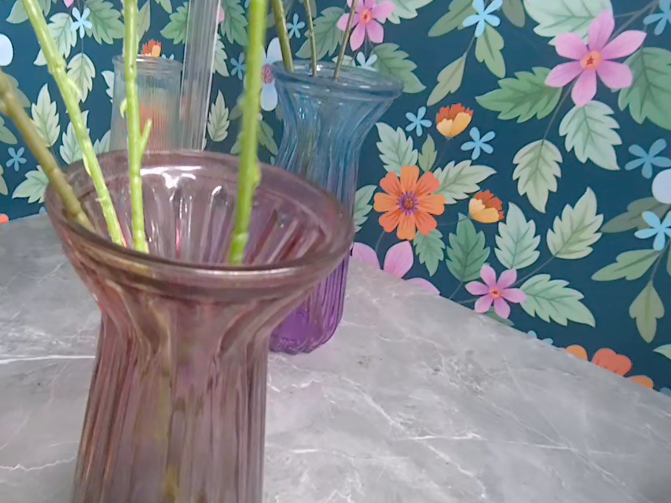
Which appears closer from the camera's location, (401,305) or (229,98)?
(401,305)

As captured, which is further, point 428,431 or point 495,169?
point 495,169

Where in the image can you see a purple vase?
(326,167)

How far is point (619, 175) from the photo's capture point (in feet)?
2.057

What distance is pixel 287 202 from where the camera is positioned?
19.8 centimetres

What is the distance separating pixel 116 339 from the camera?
160 millimetres

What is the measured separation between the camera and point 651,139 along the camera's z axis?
609mm

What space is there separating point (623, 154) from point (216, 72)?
0.534 m

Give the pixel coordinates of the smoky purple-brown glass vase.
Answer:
(174, 406)

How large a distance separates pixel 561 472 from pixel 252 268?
1.278 feet

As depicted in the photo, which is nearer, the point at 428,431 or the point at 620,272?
the point at 428,431

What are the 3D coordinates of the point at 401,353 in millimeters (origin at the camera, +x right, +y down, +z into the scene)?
(56, 95, 526)

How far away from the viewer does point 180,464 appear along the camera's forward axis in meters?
0.170

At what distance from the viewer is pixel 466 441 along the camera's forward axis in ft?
1.438

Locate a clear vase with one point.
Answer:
(148,96)

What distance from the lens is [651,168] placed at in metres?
0.614

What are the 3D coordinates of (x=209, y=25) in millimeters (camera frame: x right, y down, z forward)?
(-197, -317, 789)

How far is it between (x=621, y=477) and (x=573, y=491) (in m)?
0.052

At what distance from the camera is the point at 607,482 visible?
0.442 m

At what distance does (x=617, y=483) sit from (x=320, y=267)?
0.401 meters
